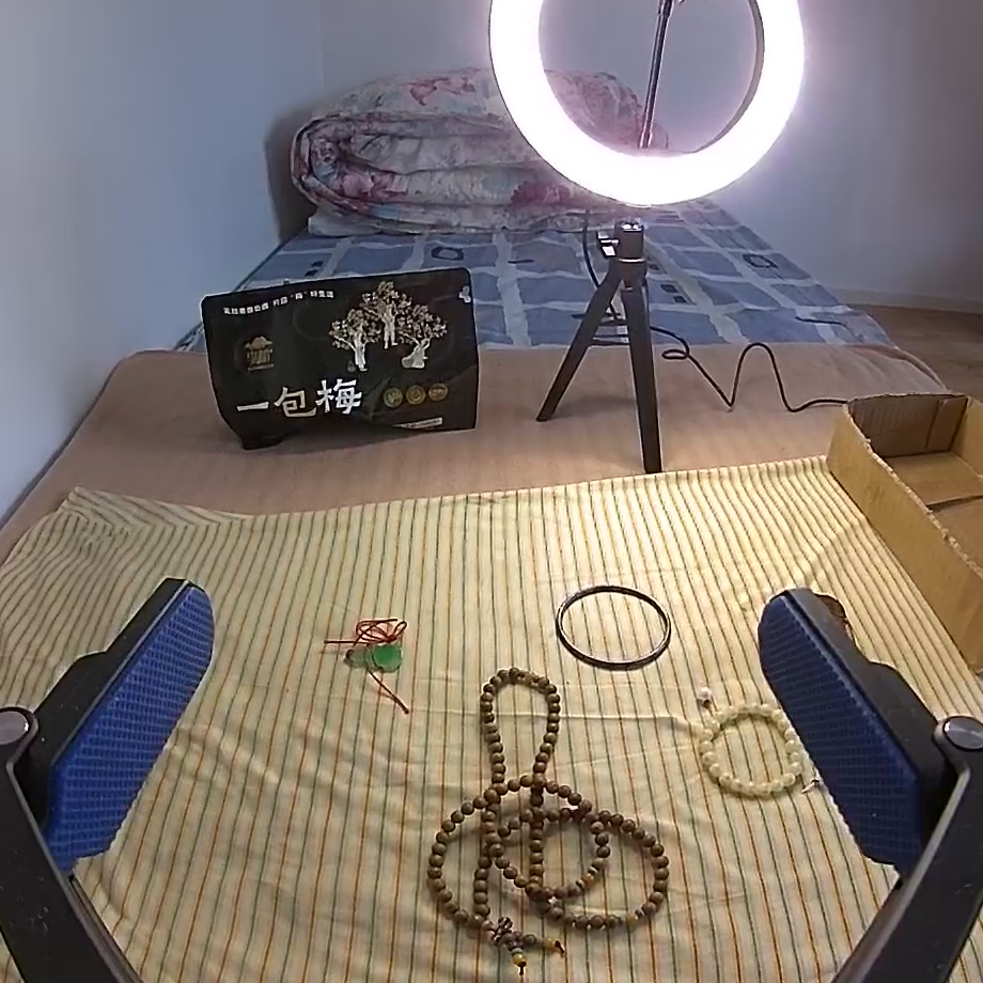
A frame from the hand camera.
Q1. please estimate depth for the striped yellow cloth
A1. 27.8 centimeters

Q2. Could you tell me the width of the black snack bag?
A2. 11.7 centimeters

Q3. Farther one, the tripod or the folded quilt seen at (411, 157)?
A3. The folded quilt

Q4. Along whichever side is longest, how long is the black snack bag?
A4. 23.4 centimeters

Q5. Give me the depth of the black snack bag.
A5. 54.7 centimeters

